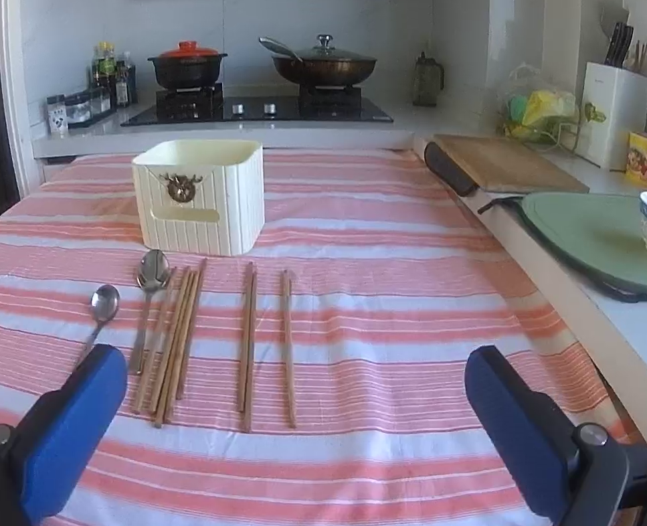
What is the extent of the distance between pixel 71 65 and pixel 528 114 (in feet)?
4.471

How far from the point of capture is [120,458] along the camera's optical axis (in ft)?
0.846

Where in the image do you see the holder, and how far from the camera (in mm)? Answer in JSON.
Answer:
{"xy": [201, 197], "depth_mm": 490}

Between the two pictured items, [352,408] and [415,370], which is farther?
[415,370]

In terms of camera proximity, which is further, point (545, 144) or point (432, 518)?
point (545, 144)

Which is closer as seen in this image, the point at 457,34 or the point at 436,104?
the point at 457,34

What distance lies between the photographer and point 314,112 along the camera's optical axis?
3.646 ft

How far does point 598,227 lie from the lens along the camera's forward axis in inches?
18.61

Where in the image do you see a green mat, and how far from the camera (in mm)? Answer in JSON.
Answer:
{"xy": [596, 244], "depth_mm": 431}

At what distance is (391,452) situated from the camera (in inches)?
11.28

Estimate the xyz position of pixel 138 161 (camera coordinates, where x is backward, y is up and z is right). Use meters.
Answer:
(-0.501, 0.133, -0.248)

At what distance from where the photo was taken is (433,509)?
9.58 inches

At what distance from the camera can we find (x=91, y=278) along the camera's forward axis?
0.466 m

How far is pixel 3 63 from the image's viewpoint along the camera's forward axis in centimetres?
70.6

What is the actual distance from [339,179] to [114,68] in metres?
1.015

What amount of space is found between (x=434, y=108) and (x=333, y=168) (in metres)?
0.713

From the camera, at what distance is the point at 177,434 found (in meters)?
0.289

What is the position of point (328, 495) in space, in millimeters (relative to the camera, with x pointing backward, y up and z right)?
(-252, -161, 6)

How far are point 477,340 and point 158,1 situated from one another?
4.985ft
